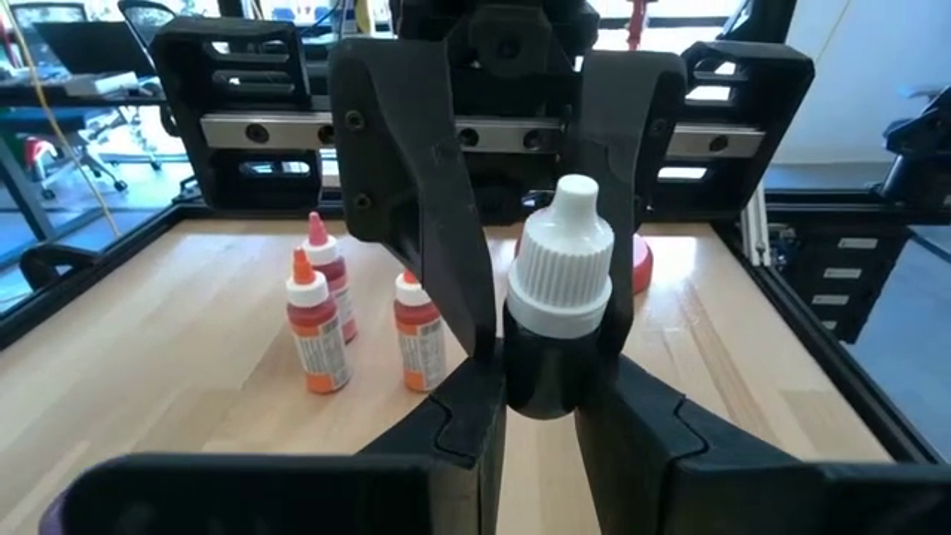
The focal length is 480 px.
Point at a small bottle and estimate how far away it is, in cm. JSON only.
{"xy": [312, 309], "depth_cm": 34.0}
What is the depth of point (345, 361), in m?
0.382
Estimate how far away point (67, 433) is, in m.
0.347
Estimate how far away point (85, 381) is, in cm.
39.5
